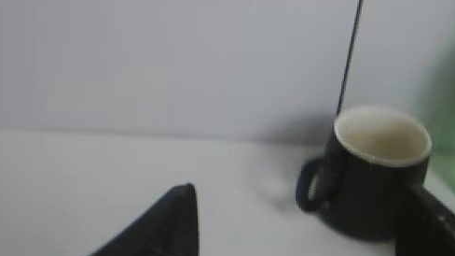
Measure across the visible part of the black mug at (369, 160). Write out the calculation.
Real span ~ 11.5 cm
Endpoints: (333, 229), (397, 110)
Span in the image = sqrt((397 - 333)**2 + (229 - 110)**2) = 135 px
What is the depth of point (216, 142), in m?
0.467
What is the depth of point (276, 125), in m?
0.469
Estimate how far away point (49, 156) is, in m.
0.426
